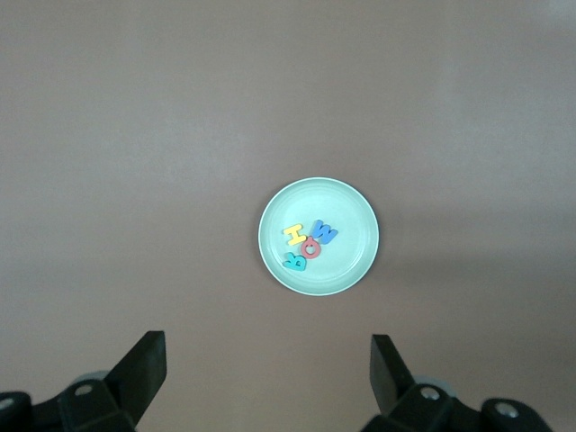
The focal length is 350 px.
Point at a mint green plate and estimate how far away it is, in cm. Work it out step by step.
Location: (307, 202)
Opposite edges: (258, 236), (378, 236)
Apparent size = 378 - 258 = 120 px
Physical size: about 19.9 cm
Depth = focal length * physical size / apparent size = 350 * 19.9 / 120 = 58.0 cm
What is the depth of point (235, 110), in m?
0.588
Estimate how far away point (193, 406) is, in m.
0.652
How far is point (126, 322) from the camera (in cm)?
64.0
